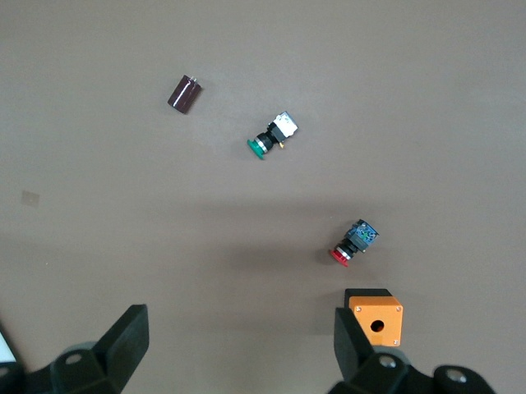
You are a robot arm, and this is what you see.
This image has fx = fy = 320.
1. left or right: which way does the brown capacitor go to reach the red cap at 334,254?
right
2. Fingers open to 5 centimetres. Is the brown capacitor too wide for them?
no
3. If the robot picked up the brown capacitor and carried it over to the red cap at 334,254, would it move up or down in the image?
down
